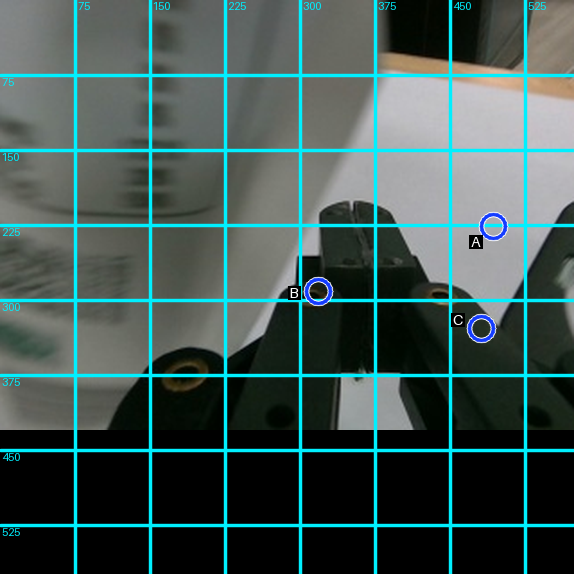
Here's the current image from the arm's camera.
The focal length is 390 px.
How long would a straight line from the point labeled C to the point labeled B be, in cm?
About 2.8 centimeters
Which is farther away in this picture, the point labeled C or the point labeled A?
The point labeled A
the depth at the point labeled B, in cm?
About 7.0 centimeters
